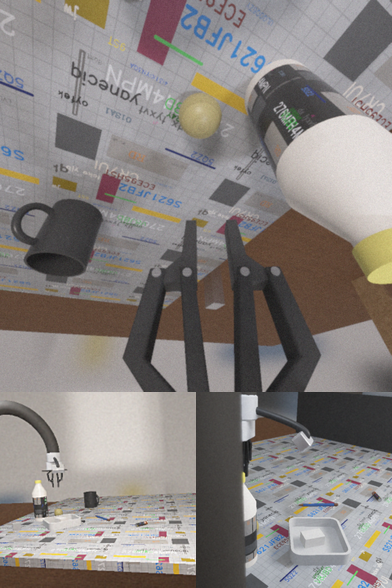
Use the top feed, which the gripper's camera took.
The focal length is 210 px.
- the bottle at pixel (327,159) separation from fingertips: 7.5 cm.
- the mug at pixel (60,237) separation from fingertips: 23.5 cm.
